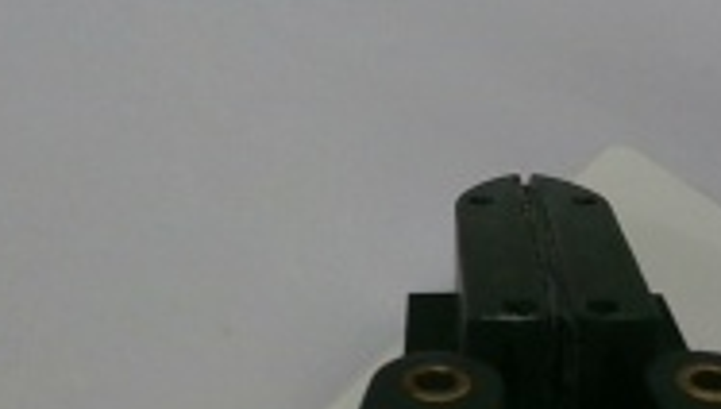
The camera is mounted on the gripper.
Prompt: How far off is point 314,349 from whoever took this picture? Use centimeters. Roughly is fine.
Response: 14cm

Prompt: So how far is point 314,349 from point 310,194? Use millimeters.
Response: 32mm

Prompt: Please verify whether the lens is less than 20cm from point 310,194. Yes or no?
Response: yes

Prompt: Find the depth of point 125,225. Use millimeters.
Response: 163mm

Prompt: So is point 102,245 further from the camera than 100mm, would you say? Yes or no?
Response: yes

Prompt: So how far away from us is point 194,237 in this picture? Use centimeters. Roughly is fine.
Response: 16cm

